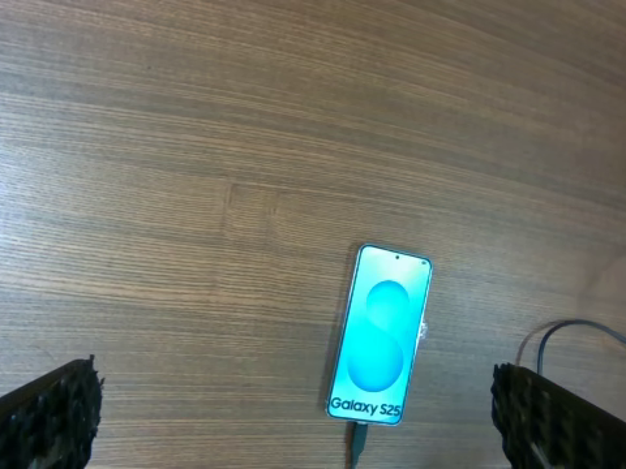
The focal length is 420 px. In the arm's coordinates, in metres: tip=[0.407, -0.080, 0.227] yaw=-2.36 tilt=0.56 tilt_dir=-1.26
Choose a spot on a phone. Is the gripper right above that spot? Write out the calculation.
Phone: pixel (391, 274)
Going straight down, the gripper lands at: (218, 290)
Error right in the image ≈ 0.145 m
Error up in the image ≈ 0.011 m
Image right, in the arm's axes = (cos(yaw), sin(yaw)) = (cos(-2.36), sin(-2.36)) = (-0.710, -0.704)
Image up, in the arm's axes = (-sin(yaw), cos(yaw)) = (0.704, -0.710)
Move = error right × image right + error up × image up = 0.145 × (-0.710, -0.704) + 0.011 × (0.704, -0.710) = (-0.095, -0.110) m
Goal = tip + move = (0.407, -0.080) + (-0.095, -0.110) = (0.312, -0.190) m
Distance to move = √((-0.095)² + (-0.110)²) = 0.145 m
Lined up (within 0.02 m)? 0.145 ≥ 0.02, so no
